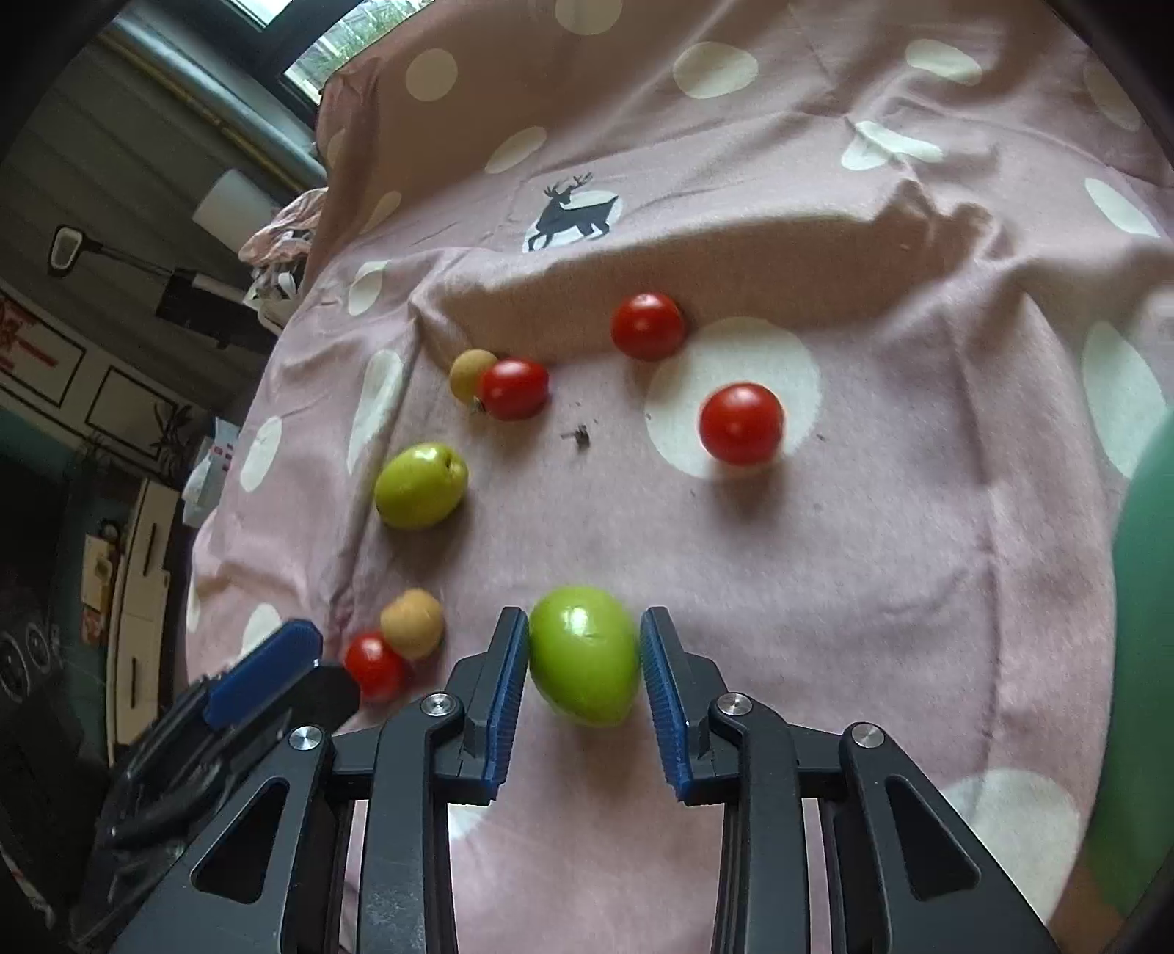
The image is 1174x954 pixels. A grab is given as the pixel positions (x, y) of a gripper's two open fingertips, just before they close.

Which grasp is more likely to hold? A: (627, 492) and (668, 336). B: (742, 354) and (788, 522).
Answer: B

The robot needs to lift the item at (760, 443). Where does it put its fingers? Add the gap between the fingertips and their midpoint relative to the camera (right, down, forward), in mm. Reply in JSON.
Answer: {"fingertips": [[674, 450], [814, 419]], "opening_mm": 50, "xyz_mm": [53, -23, 144]}

